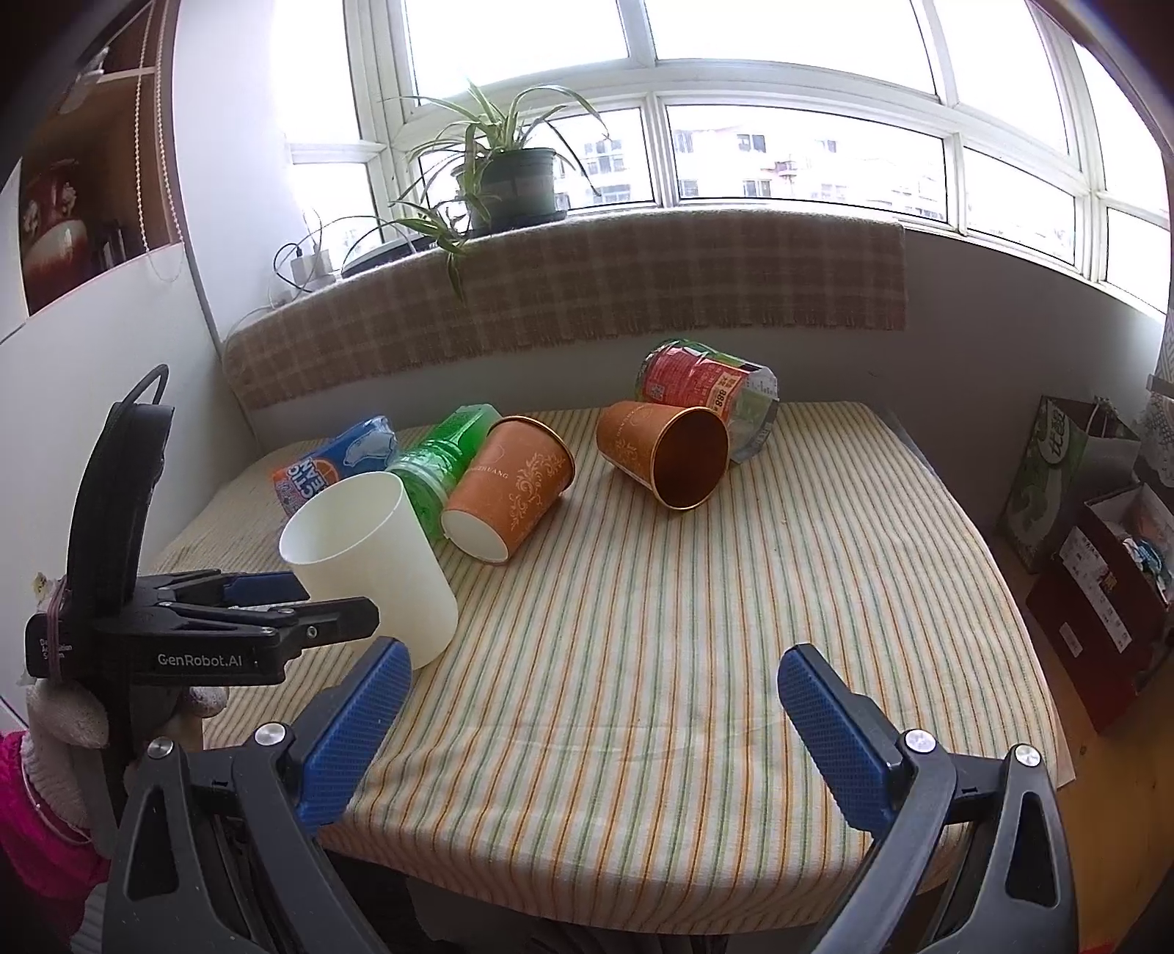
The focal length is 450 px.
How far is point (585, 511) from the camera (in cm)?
33.0
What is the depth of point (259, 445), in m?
0.615
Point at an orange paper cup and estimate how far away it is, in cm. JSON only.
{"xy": [523, 465], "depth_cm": 29.0}
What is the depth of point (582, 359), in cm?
48.0
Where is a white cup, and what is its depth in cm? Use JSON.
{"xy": [352, 561], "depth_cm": 18.3}
